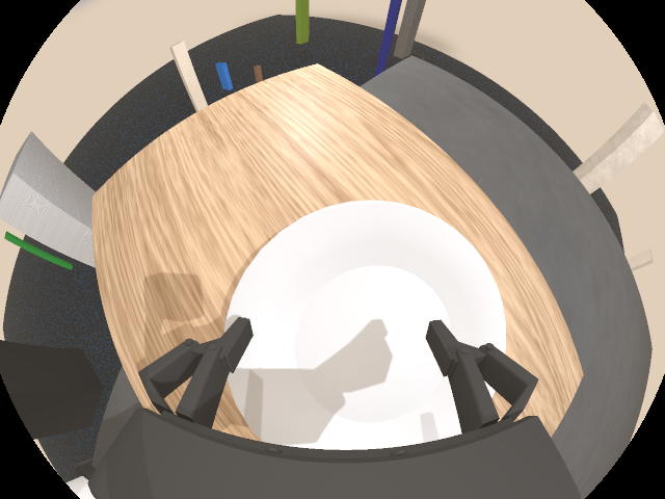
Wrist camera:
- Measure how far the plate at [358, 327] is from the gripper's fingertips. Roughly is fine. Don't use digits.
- thirty-nine millimetres
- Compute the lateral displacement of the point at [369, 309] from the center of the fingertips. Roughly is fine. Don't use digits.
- twenty-one millimetres right
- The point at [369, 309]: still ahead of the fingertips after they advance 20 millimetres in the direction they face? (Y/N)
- Y
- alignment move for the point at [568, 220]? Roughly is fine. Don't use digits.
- three hundred eighty-eight millimetres right and sixty millimetres up
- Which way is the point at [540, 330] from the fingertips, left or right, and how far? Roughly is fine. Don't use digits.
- two hundred twenty-five millimetres right
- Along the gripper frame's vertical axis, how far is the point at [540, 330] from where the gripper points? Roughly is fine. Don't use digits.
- fifty-three millimetres down
